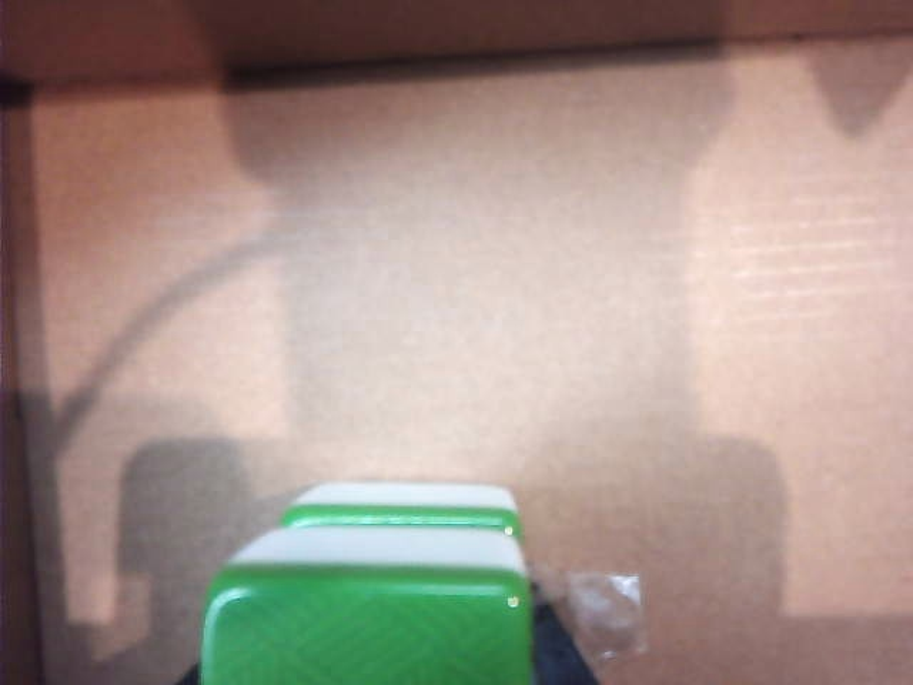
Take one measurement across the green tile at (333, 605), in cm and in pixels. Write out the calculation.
Physical span ≈ 3.0 cm
Opposite edges: (207, 605), (531, 605)
Span in pixels = 531 − 207 = 324 px
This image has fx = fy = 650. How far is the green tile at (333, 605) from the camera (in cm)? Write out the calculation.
Distance = focal length × physical span / span in pixels = 650 × 3.0 / 324 = 6.0 cm
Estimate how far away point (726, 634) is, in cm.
10.3
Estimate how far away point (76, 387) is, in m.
0.102
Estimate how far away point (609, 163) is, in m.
0.104
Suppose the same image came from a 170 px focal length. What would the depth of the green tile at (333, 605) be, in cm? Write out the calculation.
Distance = focal length × physical span / span in pixels = 170 × 3.0 / 324 = 1.6 cm
